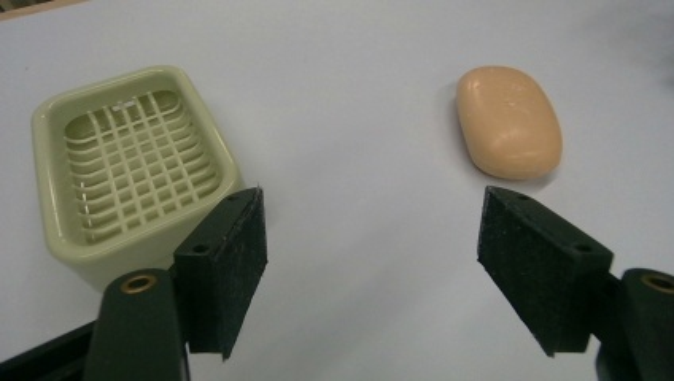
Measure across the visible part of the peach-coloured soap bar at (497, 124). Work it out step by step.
Real size ≈ 5.4 cm
Edge pixels: (463, 133), (552, 111)
Size in pixels = √((552 − 463)² + (133 − 111)²) = 92 px
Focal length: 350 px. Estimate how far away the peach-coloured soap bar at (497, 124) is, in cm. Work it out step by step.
Distance from the camera = focal length × real size / size in pixels = 350 × 5.4 / 92 = 20.5 cm
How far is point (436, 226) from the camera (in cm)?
18.5
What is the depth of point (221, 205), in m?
0.090
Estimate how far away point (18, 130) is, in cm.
22.5
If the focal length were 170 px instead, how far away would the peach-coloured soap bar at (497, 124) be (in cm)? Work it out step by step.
Distance from the camera = focal length × real size / size in pixels = 170 × 5.4 / 92 = 10.0 cm
